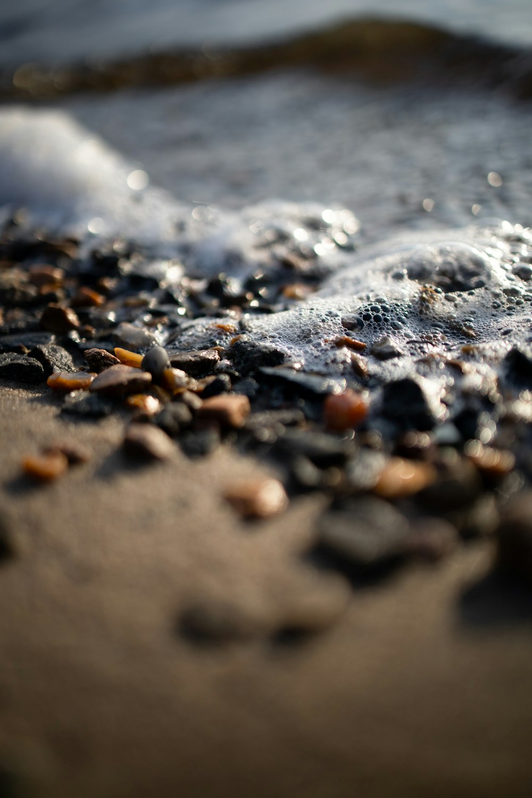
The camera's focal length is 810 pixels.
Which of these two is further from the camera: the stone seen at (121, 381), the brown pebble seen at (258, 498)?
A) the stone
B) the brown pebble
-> A
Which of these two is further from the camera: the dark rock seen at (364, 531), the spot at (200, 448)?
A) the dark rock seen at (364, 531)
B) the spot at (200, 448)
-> B
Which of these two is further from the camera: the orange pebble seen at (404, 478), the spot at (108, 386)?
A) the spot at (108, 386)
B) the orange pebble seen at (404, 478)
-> A
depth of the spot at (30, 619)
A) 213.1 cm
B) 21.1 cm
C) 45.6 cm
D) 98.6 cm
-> B
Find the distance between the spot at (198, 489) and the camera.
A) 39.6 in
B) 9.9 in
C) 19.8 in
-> B
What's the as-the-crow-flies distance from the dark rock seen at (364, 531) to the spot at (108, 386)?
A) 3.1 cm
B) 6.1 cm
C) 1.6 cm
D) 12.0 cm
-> D
